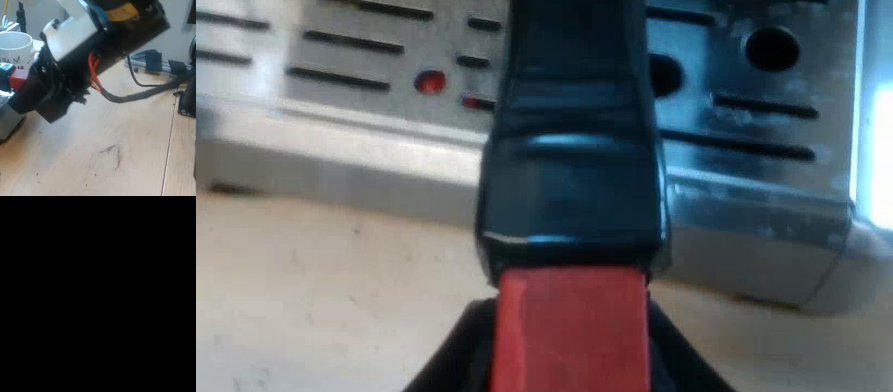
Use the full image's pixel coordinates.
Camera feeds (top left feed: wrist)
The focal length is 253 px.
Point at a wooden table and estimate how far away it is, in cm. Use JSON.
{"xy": [89, 133], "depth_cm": 44.4}
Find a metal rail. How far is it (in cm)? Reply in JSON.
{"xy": [169, 66], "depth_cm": 60.9}
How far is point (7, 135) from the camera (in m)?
0.403
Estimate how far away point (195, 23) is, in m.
1.176
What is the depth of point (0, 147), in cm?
40.6
